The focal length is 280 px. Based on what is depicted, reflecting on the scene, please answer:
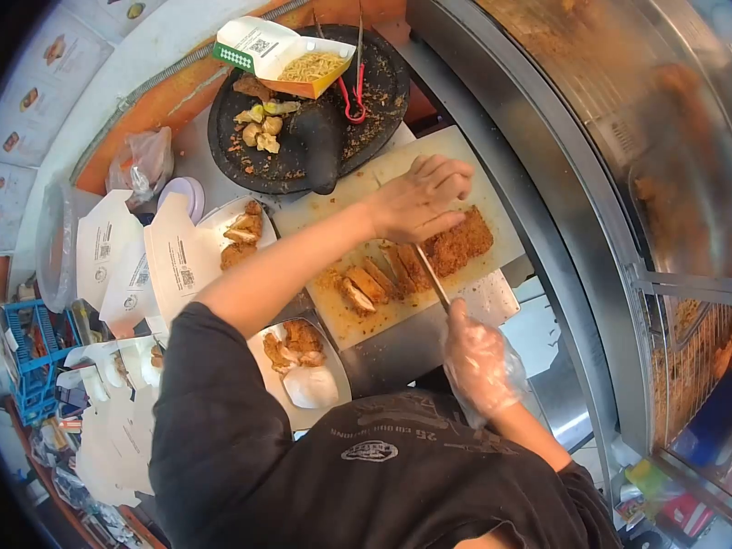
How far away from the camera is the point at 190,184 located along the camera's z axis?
1.457 feet

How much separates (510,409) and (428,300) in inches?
8.29

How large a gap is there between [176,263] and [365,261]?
293 mm

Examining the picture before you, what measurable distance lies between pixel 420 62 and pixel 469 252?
0.38m

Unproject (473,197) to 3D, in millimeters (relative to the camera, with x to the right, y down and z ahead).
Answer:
(169, -123, 415)

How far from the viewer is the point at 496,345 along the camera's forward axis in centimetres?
29.9

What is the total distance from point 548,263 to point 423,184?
306 millimetres

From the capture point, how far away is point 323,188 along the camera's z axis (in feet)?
1.18

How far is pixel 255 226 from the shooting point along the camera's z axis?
17.24 inches

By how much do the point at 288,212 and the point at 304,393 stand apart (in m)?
0.30

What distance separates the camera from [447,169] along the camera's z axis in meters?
0.27

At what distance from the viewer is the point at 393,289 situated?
1.390 feet

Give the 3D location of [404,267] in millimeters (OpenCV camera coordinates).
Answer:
(58, -10, 420)

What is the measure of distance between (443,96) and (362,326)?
43.3 cm

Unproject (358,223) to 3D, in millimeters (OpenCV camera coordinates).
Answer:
(-9, -56, 305)

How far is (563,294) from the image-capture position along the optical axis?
0.42m

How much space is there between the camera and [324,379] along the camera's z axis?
424mm

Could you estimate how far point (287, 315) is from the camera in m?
0.46
